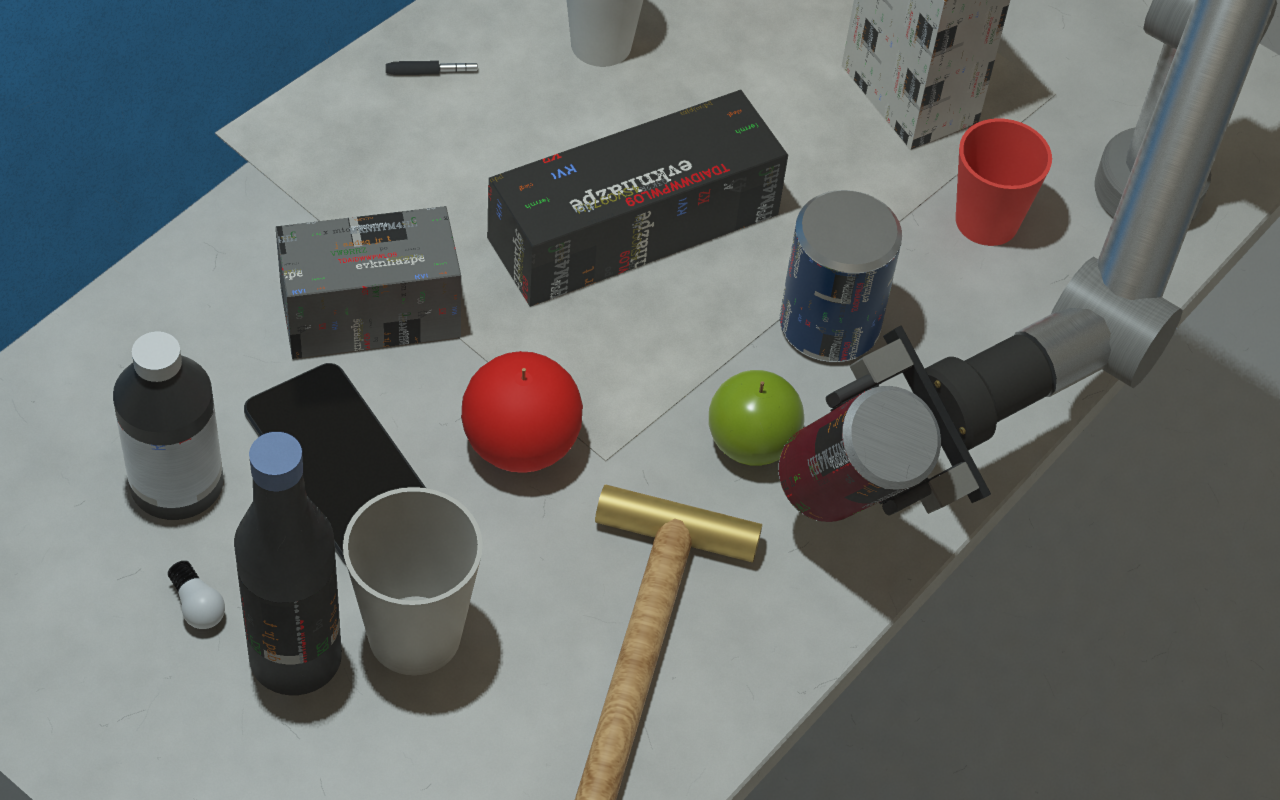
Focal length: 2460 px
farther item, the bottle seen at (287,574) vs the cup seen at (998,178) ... the cup
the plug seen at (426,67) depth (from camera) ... 1.90 m
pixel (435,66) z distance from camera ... 1.90 m
